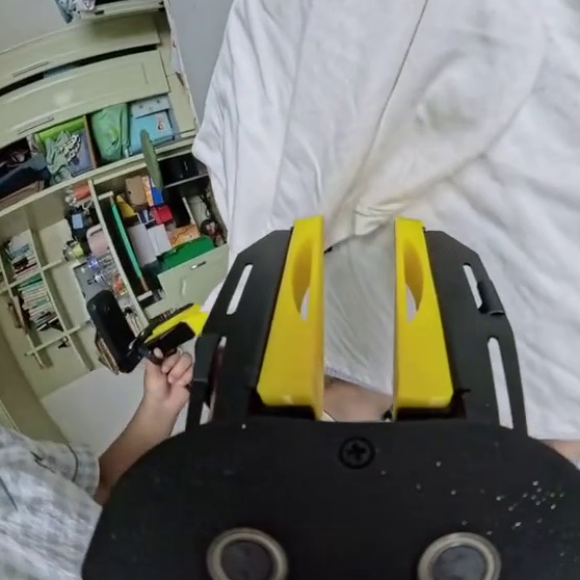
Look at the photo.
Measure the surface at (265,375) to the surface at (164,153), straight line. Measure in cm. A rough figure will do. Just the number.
236
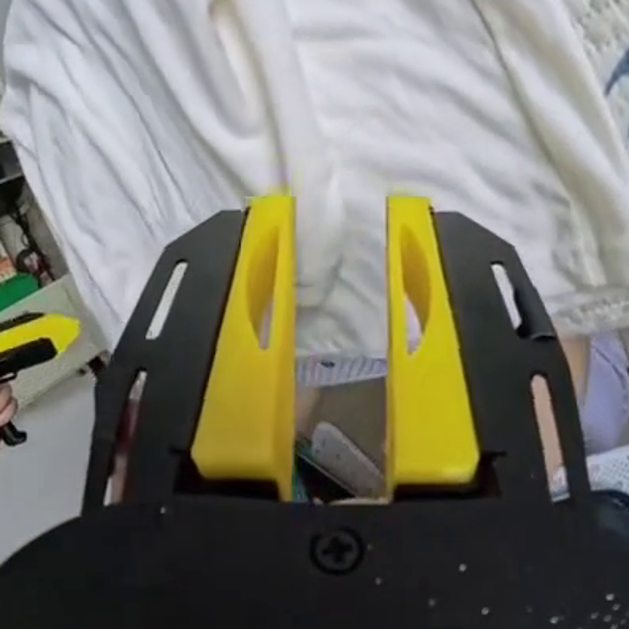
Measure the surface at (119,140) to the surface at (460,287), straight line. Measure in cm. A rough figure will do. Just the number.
34
